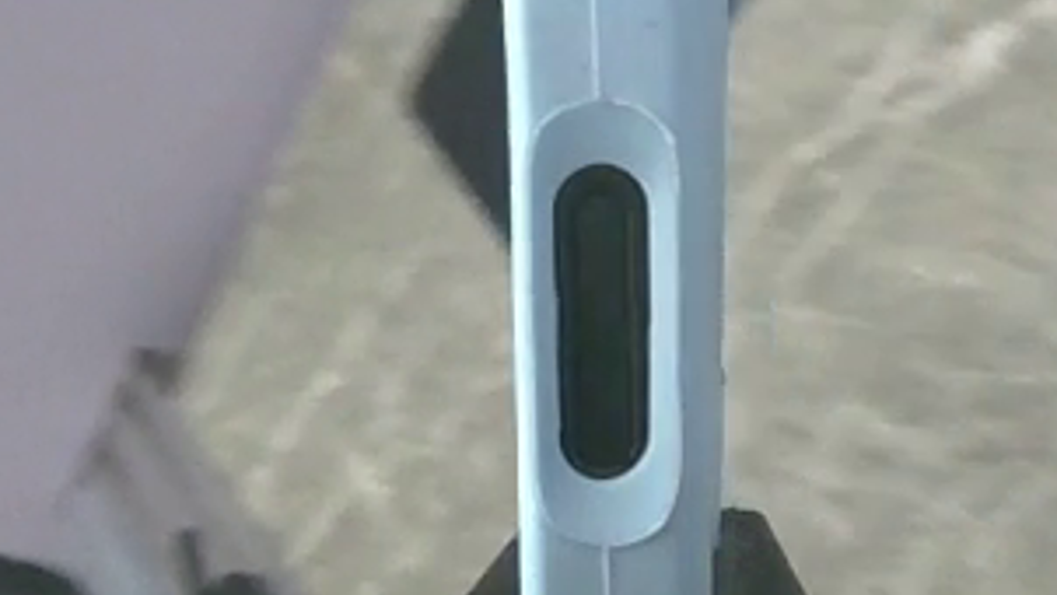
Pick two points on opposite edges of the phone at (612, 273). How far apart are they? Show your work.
Real span ≈ 1.2 cm
Opposite edges: (512, 273), (722, 273)
Span in the image = 722 − 512 = 210 px
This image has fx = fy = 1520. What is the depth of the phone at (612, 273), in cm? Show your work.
Depth = focal length × real span / span in the image = 1520 × 1.2 / 210 = 8.7 cm
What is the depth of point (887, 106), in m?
0.405
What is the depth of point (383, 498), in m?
0.539
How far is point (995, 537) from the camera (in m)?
0.338
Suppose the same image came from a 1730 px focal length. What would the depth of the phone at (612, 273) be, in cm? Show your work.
Depth = focal length × real span / span in the image = 1730 × 1.2 / 210 = 9.9 cm
